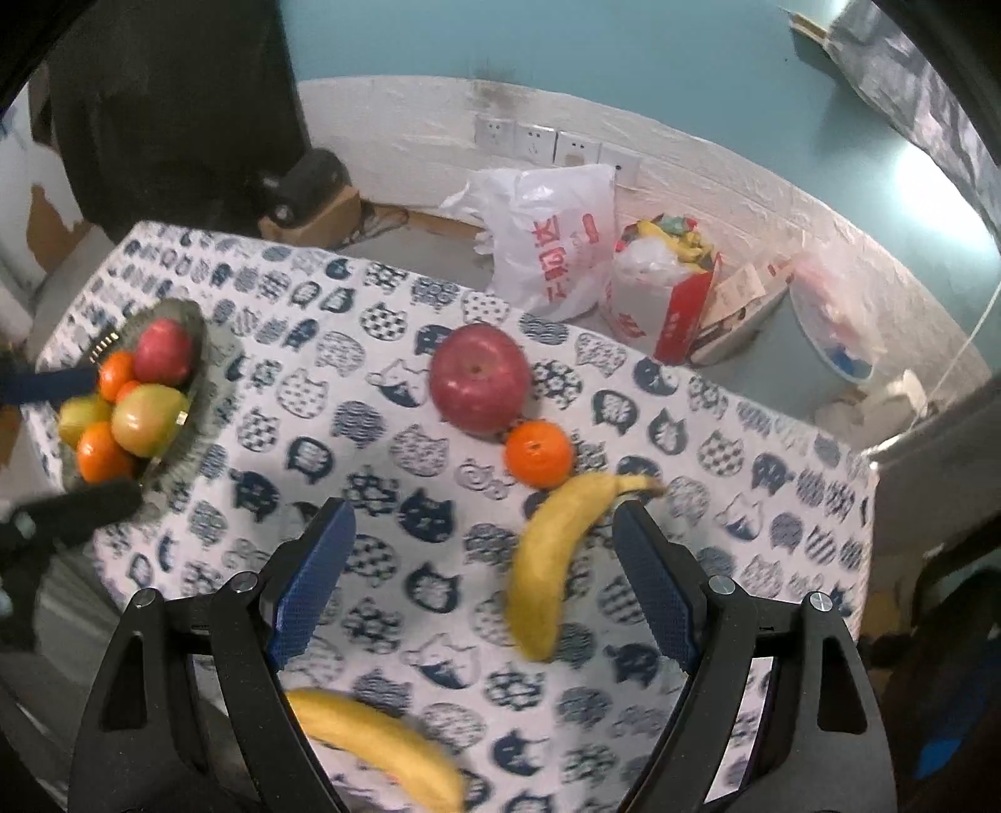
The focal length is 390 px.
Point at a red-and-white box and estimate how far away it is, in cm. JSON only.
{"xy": [664, 307], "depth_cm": 56.0}
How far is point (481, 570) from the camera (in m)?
0.252
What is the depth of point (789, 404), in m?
0.588
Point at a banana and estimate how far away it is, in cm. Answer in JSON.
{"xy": [554, 560], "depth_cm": 22.8}
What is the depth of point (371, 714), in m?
0.175
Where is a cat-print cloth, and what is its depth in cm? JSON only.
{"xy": [376, 388], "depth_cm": 29.8}
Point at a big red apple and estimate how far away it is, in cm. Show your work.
Pixel: (480, 379)
Edges: (454, 427), (505, 333)
Size in the image = √((505 - 454)² + (427 - 333)²) = 107 px
Real size ≈ 7.1 cm
Depth = focal length × real size / size in the image = 390 × 7.1 / 107 = 25.9 cm
